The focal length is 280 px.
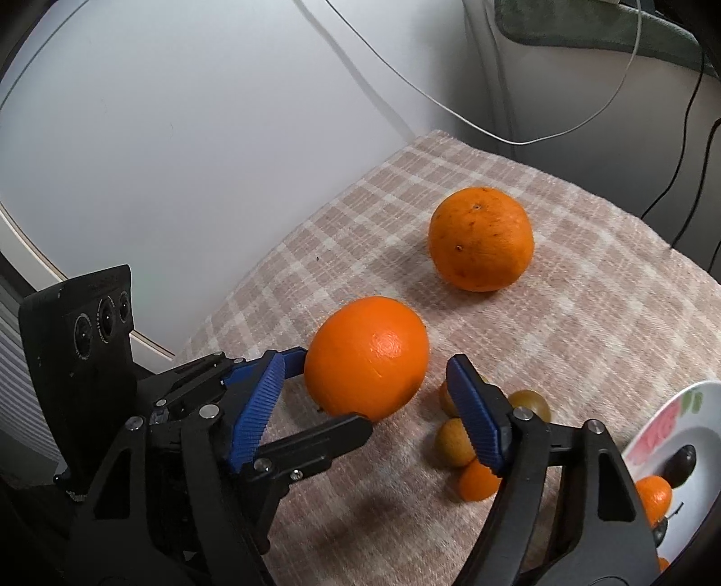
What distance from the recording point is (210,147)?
21.4 cm

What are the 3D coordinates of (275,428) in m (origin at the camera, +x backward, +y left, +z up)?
(-0.173, 0.063, -0.104)

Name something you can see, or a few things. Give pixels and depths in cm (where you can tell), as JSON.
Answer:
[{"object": "flowered white plate", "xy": [676, 419]}, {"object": "large smooth orange", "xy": [367, 355], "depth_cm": 12.6}, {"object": "small orange fruit", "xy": [477, 480], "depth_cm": 10.0}]

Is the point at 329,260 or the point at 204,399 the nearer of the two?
the point at 204,399

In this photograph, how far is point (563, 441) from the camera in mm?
55

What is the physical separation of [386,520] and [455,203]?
19.7 centimetres

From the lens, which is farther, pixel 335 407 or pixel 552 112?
pixel 552 112

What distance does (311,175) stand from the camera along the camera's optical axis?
0.946 feet

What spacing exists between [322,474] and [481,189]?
0.210 m

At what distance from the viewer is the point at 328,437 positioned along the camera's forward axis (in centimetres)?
9.8

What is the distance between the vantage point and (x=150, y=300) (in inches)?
10.14

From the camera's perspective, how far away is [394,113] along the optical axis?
11.54 inches

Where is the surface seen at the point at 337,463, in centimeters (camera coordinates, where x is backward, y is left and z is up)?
(-14.6, 1.6, -11.1)

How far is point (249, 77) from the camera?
192 millimetres

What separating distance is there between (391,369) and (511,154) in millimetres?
448

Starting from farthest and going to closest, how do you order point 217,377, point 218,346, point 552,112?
1. point 552,112
2. point 218,346
3. point 217,377

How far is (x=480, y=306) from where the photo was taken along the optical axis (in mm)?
174
